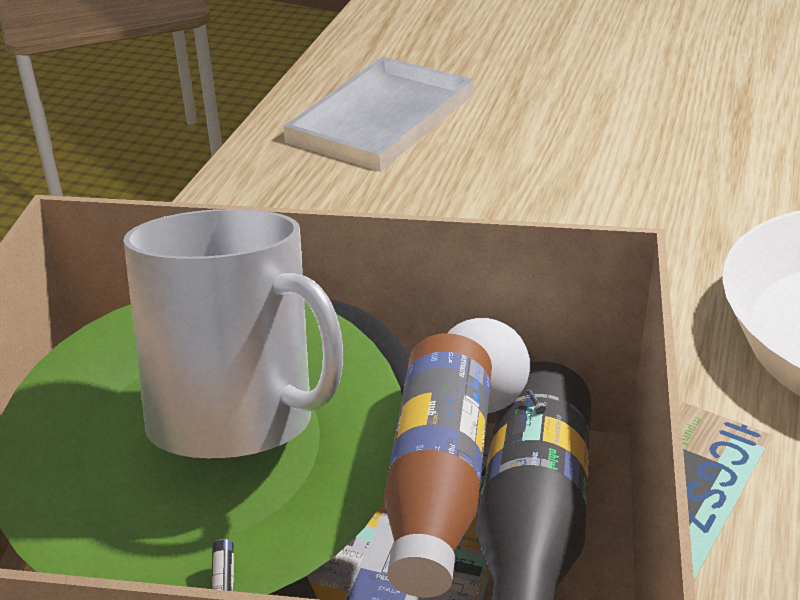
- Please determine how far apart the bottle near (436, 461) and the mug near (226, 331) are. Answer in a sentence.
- Between the bottle near (436, 461) and the mug near (226, 331), the distance is 12.0 cm.
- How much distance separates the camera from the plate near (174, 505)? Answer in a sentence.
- The depth of the plate near (174, 505) is 60.3 cm.
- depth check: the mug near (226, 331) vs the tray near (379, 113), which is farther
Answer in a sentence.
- Between the mug near (226, 331) and the tray near (379, 113), the one lying at greater depth is the tray.
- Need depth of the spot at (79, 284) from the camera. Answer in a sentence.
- The spot at (79, 284) sits 77.2 cm from the camera.
